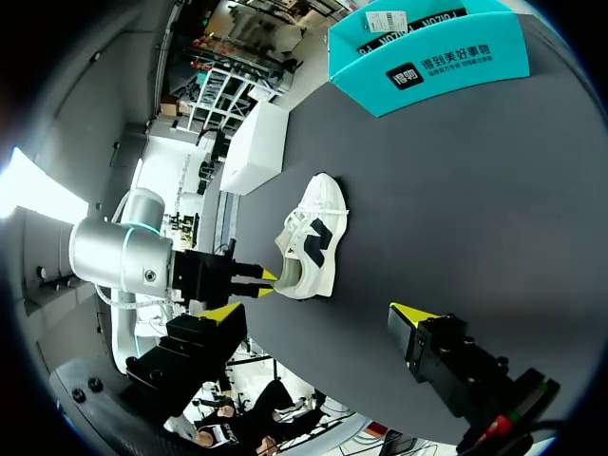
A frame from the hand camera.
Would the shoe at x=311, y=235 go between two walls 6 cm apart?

no

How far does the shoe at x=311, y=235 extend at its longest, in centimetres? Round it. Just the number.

28

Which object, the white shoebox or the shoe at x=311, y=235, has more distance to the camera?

white shoebox

